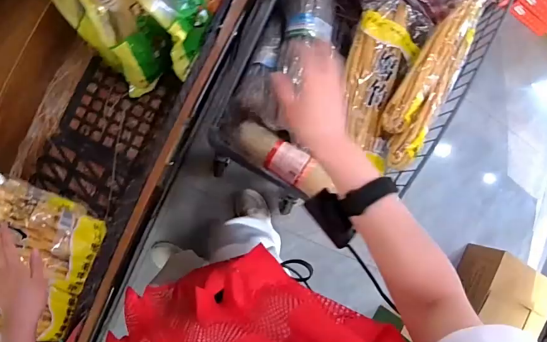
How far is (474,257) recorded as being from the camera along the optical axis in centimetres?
148.8

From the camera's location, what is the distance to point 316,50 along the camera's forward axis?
450 mm

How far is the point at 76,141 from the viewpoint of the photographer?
633 millimetres

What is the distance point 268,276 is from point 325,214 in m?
0.12

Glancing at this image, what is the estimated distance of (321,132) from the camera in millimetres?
440

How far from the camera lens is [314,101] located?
44.4 centimetres

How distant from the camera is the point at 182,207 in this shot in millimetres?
1357

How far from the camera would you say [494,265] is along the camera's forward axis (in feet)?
4.33

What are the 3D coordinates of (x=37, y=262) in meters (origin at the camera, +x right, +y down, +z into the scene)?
(-0.311, 0.130, 0.443)

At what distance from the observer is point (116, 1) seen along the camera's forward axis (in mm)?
457

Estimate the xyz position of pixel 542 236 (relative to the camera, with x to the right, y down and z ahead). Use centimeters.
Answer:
(143.1, 37.3, 168.3)

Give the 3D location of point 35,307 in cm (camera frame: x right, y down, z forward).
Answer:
(-29.4, 18.1, 40.2)

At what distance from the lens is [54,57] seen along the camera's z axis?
1.991ft
